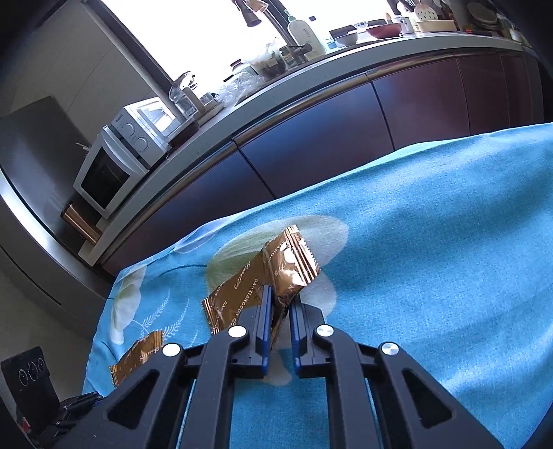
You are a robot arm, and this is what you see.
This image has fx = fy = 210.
Input: Is it point column 389, row 321 or point column 254, row 159 that's farther from the camera?
Options: point column 389, row 321 | point column 254, row 159
Output: point column 254, row 159
Input: i need the depth for point column 219, row 336
Options: 15.7 centimeters | 1.7 centimeters | 7.4 centimeters | 3.5 centimeters
Output: 7.4 centimeters
Input: Kindly provide the distance between point column 254, row 159 and point column 407, row 345.
Options: 101.4 centimeters | 43.9 centimeters | 154.0 centimeters | 66.7 centimeters
Output: 43.9 centimeters
Input: Of point column 437, row 116 and point column 401, row 261, which lies nearer to the camera?
Options: point column 401, row 261 | point column 437, row 116
Output: point column 401, row 261
Input: Range to point column 352, row 269?
Options: 7.4 centimeters | 12.0 centimeters | 4.5 centimeters | 2.8 centimeters
Output: 12.0 centimeters
Input: Estimate the distance between the camera and point column 407, row 345.
Options: 8.1 centimeters | 5.3 centimeters
Output: 8.1 centimeters
